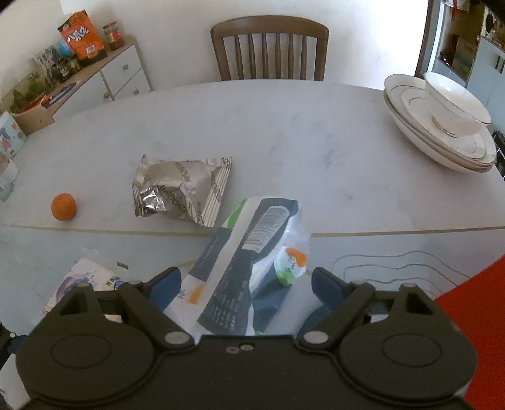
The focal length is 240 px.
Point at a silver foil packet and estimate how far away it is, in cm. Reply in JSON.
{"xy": [183, 190], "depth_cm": 19.0}
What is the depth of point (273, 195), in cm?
22.6
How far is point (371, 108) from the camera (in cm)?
29.8
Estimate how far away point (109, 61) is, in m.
0.619
